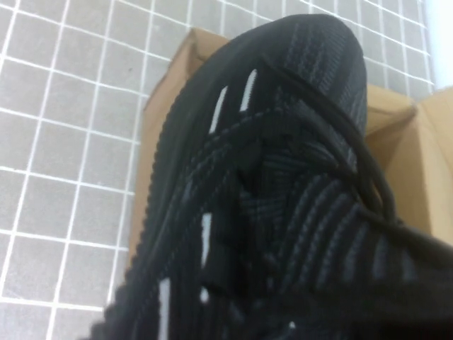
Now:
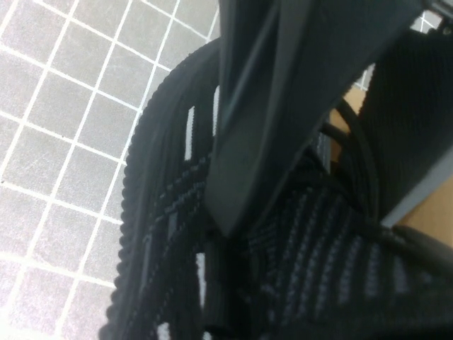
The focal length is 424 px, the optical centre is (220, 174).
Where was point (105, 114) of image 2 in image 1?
[55, 140]
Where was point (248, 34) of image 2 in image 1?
moved
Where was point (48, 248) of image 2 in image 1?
[18, 281]
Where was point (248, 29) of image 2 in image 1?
out of view
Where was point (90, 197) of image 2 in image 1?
[54, 224]
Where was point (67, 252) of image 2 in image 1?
[39, 282]
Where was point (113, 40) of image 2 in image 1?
[51, 68]
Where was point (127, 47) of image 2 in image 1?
[67, 73]
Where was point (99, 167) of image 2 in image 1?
[58, 192]
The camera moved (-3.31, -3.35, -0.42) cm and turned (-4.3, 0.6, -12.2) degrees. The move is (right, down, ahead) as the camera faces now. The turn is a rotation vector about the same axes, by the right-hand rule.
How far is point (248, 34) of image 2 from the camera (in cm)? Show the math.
Same point in image 1: it moved, so can't triangulate
Estimated depth ≈ 7.7 cm
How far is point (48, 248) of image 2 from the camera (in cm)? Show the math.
Same point in image 1: (18, 281)
Lens distortion: small
Corrected for the turn = (18, 281) rotated by (4.3, -0.6, 12.2) degrees = (0, 203)
Shift in x = 0 − 48 = -48 px
Pixels from centre = 0 − 220 = -220 px
Depth = (focal length × move right − pixels from centre × move ahead) ÷ shift = (424 × (-3.31) − (-220) × (-0.42)) ÷ (-48) = (-1403.44 − 92.4) ÷ (-48) = -1495.84 ÷ (-48) = 31.2 cm
